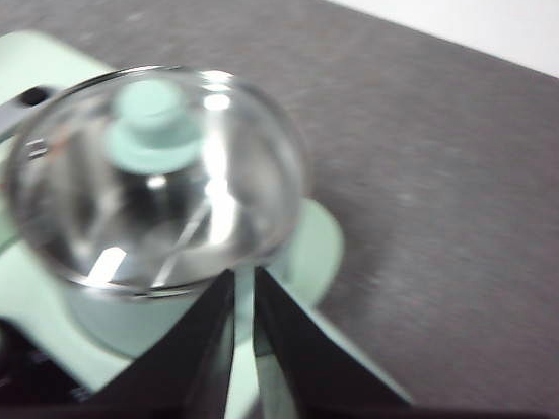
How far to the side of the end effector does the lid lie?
42 mm left
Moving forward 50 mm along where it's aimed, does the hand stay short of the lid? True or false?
true
